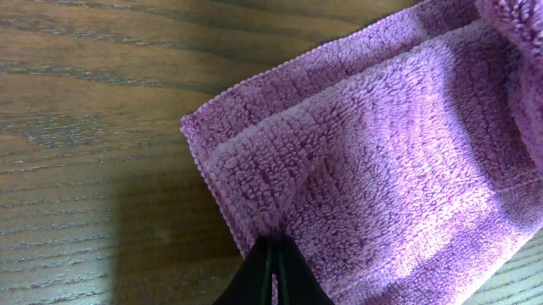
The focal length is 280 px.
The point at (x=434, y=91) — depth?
roughly 10.3 cm
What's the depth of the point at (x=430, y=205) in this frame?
roughly 10.2 cm
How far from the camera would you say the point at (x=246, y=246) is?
roughly 9.0 cm
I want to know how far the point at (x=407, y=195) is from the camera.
roughly 9.9 cm
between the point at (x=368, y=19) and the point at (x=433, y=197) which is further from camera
the point at (x=368, y=19)
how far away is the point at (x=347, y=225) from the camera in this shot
roughly 9.4 cm
